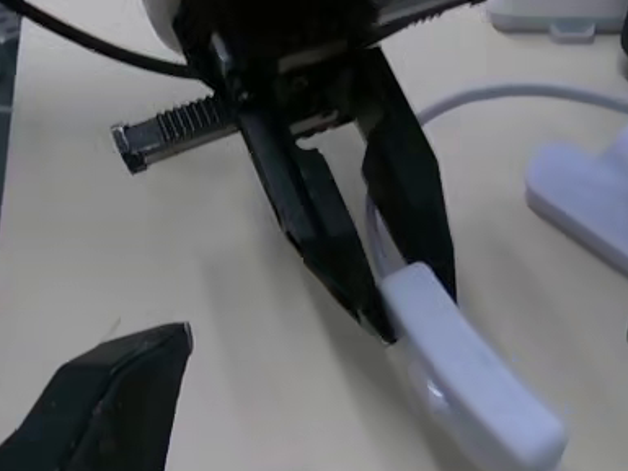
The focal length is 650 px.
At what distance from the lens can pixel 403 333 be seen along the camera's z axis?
5.66 inches

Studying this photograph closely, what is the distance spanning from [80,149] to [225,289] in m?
0.108

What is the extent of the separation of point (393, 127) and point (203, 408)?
0.109 metres

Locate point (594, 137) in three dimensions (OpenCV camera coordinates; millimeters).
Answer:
(126, -44, 285)

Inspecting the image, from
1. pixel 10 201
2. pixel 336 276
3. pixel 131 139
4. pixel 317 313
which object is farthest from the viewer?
pixel 10 201

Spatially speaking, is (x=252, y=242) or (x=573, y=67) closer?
(x=252, y=242)

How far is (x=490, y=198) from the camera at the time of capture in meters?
0.266

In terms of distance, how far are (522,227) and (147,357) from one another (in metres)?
0.203

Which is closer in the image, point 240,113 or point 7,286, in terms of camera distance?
point 240,113

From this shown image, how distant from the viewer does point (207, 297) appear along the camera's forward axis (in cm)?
23.8

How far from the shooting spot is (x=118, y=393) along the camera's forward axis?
0.074 meters

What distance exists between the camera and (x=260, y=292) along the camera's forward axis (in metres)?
0.239

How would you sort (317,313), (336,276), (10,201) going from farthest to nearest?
(10,201) > (317,313) > (336,276)

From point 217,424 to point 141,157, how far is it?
0.087m

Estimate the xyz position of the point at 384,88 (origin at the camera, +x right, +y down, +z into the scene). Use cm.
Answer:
(1.9, -3.9, 17.5)

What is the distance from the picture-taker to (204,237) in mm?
257

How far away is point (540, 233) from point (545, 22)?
0.464ft

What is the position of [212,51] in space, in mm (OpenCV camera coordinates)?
(-26, -48, 172)

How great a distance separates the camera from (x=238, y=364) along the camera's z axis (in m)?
0.219

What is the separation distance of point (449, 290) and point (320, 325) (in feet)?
0.255

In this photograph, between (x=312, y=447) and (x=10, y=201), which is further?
(x=10, y=201)

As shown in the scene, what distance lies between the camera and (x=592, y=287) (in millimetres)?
236

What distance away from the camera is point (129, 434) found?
7.6cm
